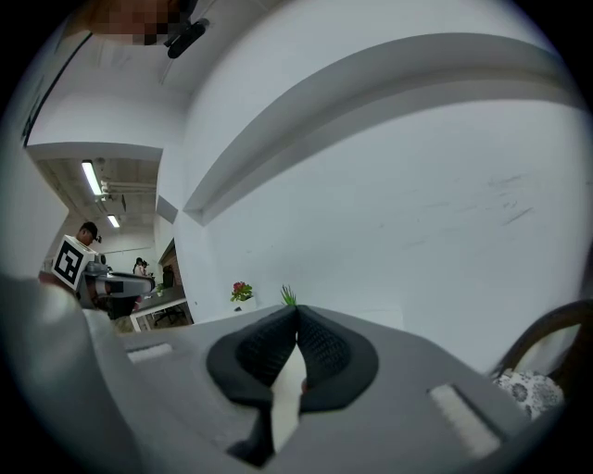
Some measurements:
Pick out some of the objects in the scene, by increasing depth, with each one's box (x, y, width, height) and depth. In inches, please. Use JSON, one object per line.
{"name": "green potted plant", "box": [281, 285, 15, 21], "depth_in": 20.0}
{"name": "potted plant with red flowers", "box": [231, 281, 26, 30], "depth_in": 24.1}

